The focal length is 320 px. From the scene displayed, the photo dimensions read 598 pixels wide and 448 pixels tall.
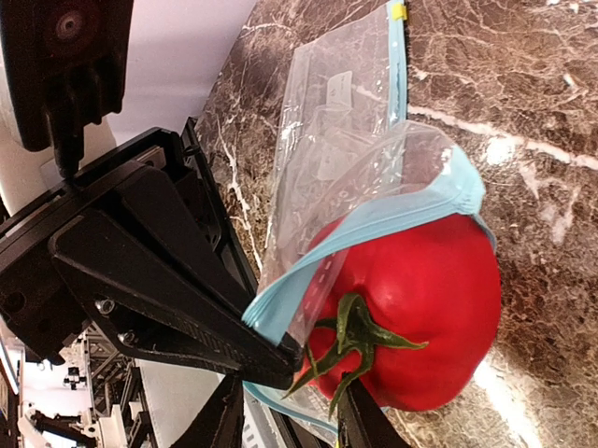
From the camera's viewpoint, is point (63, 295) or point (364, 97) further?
point (364, 97)

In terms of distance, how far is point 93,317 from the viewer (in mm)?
95

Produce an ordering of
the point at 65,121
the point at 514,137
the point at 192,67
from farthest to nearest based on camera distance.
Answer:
the point at 192,67
the point at 514,137
the point at 65,121

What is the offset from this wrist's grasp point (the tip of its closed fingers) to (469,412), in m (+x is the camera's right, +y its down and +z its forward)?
(0.091, 0.043, 0.032)

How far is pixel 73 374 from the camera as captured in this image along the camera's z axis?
2584 millimetres

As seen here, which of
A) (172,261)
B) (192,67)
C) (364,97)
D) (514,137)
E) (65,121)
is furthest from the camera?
(192,67)

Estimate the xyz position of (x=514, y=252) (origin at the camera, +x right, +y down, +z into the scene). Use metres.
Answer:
(0.106, 0.013, 0.125)

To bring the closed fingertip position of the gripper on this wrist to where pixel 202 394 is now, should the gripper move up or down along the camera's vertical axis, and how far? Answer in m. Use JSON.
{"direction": "down", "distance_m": 0.162}

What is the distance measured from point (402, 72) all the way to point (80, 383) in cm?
382.2

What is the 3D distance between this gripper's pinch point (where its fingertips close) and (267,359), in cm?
2.2

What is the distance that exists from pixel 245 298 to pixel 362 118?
171 millimetres

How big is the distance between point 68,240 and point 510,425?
0.195 meters

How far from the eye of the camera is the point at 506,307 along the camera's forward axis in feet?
0.407

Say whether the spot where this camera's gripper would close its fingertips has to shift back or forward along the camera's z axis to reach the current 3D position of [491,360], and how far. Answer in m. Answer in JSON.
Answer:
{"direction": "forward", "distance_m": 0.031}

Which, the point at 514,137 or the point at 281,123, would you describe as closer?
the point at 514,137

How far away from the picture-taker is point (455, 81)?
0.158m

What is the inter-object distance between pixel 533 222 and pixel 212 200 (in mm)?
342

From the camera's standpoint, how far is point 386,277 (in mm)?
83

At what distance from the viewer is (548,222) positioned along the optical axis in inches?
4.45

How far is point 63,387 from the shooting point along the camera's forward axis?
249.2 cm

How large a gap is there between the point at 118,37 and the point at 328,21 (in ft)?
0.850

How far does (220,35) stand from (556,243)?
1.695 ft

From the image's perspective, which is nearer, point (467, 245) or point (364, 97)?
point (467, 245)

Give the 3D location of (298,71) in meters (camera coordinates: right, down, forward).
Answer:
(0.008, -0.149, 0.286)

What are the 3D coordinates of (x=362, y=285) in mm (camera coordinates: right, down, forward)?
(20, 17, 88)

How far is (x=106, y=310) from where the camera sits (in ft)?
0.300

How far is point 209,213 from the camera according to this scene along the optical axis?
38.2 centimetres
